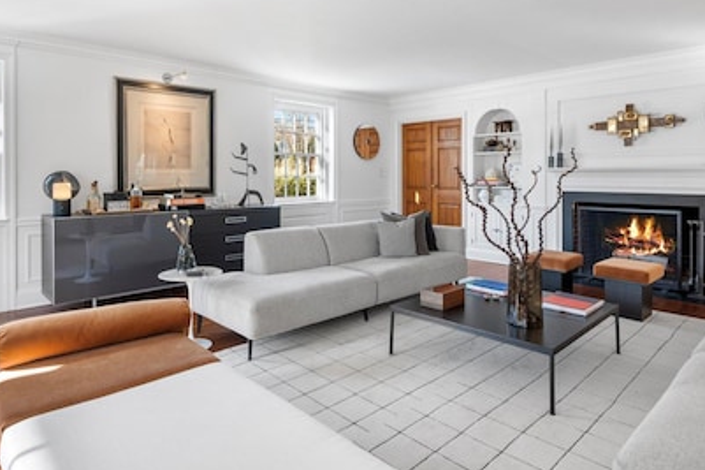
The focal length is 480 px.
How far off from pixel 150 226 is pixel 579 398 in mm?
3765

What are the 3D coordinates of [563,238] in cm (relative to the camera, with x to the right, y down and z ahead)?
(249, 2, 558)

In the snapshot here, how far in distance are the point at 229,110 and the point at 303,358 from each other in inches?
136

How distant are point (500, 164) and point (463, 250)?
232 centimetres

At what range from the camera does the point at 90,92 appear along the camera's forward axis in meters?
4.59

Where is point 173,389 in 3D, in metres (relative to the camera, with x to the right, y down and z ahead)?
(-0.64, 0.54, 1.82)

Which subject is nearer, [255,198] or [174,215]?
[174,215]

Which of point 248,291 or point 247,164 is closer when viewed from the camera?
point 248,291

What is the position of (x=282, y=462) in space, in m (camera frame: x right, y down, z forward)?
(-0.18, 0.60, 1.38)

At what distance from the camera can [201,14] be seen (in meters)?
3.59

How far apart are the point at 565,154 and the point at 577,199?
56 cm

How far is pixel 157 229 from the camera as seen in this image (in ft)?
15.1

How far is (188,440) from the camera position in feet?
4.87

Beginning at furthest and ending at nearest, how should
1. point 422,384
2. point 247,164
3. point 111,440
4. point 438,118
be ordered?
1. point 438,118
2. point 247,164
3. point 422,384
4. point 111,440

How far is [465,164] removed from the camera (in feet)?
21.9

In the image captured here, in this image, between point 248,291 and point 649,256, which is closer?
point 248,291

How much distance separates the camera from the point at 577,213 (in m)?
5.45

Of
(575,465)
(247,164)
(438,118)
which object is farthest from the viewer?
(438,118)

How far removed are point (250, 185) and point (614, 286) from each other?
4.06 metres

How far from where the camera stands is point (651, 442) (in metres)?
1.48

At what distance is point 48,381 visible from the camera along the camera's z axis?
1953 mm

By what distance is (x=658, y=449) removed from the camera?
4.76 feet

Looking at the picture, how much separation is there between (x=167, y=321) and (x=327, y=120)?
16.0 ft
